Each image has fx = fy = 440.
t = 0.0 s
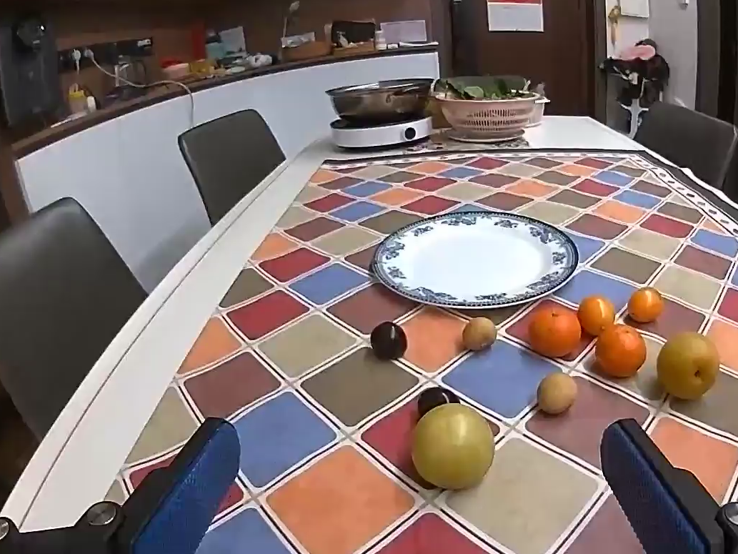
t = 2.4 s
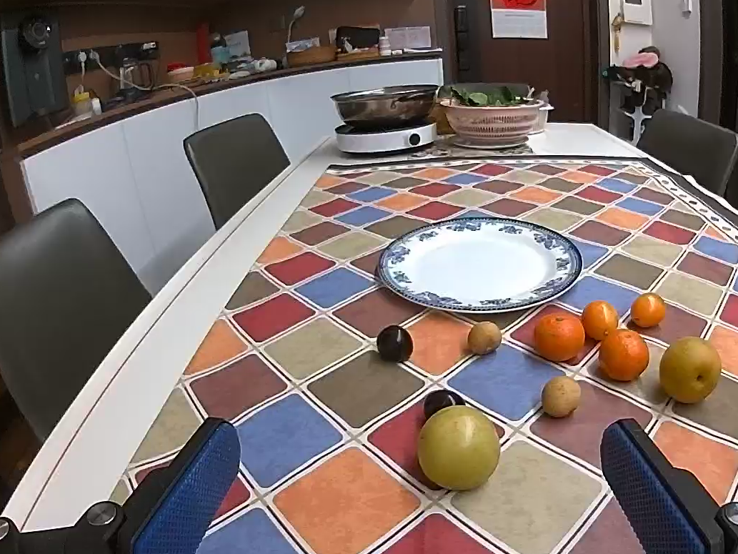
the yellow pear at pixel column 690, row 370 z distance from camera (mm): 260
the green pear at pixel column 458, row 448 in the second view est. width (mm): 46
